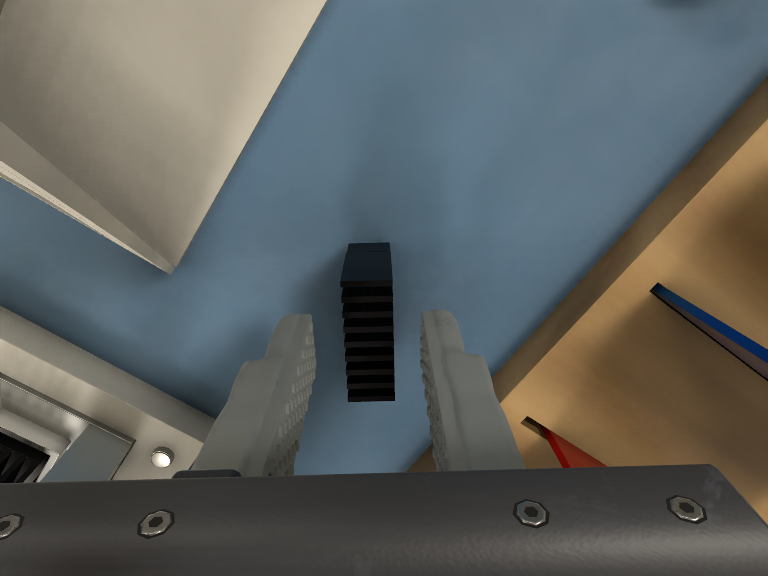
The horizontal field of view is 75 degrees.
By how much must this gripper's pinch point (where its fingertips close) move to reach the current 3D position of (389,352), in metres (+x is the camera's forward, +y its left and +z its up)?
(0.000, -0.007, -0.005)

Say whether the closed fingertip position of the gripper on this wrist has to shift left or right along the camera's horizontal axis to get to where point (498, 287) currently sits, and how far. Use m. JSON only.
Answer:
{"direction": "right", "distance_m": 0.051}

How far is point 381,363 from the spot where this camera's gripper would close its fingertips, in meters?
0.011

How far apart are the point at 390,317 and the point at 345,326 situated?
0.051 ft

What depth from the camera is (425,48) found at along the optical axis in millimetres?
164

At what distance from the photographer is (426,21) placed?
0.528 feet

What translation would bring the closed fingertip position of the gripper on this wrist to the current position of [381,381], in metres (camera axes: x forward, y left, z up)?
(0.003, -0.004, -0.015)

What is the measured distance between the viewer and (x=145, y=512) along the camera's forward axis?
0.225ft

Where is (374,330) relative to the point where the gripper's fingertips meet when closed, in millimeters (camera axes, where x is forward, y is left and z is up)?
(-5, -2, 3)

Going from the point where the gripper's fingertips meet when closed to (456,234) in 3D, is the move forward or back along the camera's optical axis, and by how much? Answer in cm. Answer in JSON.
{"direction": "forward", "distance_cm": 2.5}

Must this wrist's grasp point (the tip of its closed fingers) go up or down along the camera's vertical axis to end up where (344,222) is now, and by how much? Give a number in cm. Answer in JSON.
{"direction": "up", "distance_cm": 4.1}

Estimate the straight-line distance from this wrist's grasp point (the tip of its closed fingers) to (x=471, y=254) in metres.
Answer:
0.056

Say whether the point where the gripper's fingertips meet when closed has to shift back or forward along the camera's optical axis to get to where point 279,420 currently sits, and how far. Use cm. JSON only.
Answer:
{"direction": "back", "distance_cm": 5.4}

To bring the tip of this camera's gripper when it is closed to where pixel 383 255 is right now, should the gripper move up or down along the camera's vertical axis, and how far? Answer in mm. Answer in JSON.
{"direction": "up", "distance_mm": 28}

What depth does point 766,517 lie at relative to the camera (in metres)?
0.219

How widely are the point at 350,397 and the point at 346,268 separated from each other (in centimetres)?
4.4

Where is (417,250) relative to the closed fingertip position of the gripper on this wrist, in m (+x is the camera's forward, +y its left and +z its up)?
(0.027, -0.018, 0.031)

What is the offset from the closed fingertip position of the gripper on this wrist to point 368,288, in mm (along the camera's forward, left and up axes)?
(-3, 0, 17)

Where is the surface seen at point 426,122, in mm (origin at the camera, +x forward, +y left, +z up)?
(173, -15, 58)
